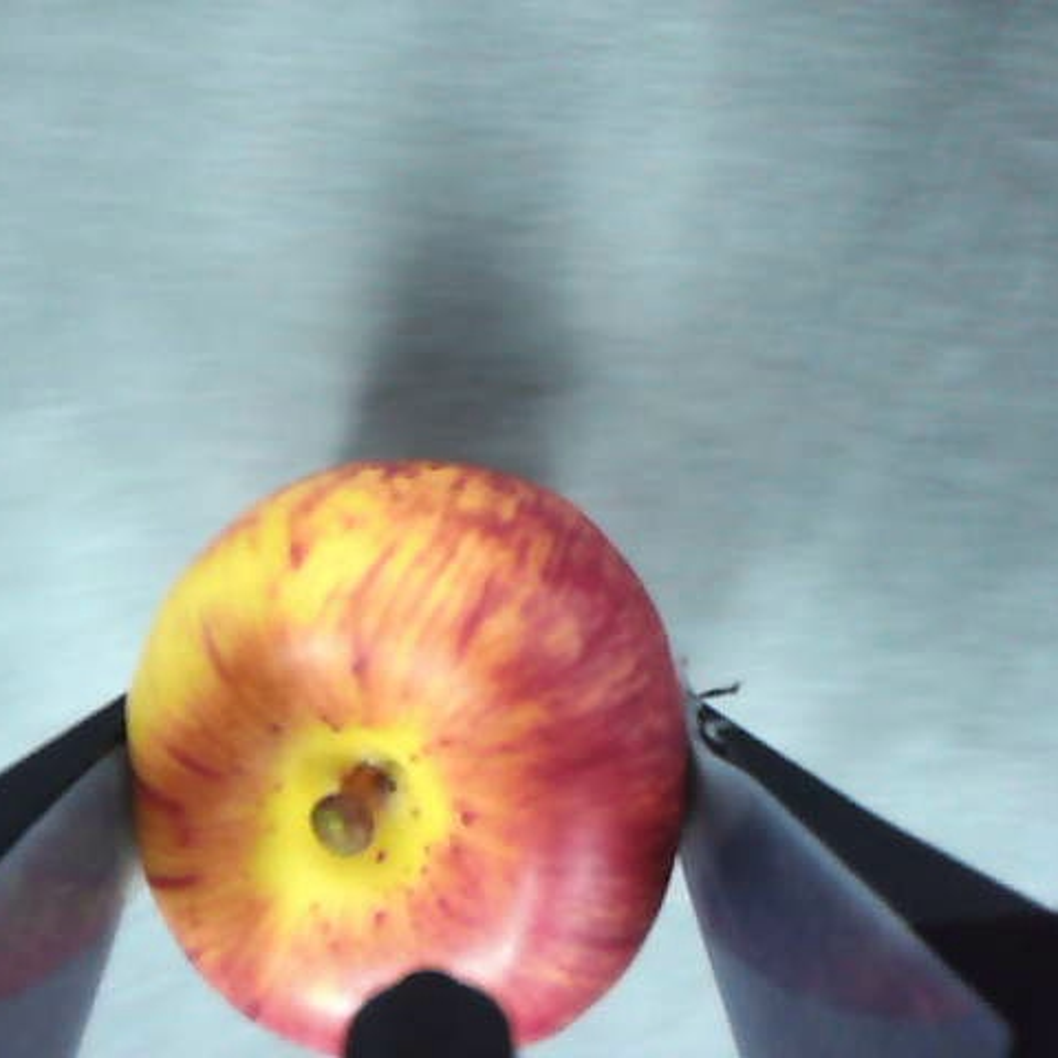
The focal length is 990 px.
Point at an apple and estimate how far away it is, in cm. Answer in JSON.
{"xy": [408, 750], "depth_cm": 10.5}
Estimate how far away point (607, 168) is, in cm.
16.4
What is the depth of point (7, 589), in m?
0.187
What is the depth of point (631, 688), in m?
0.107
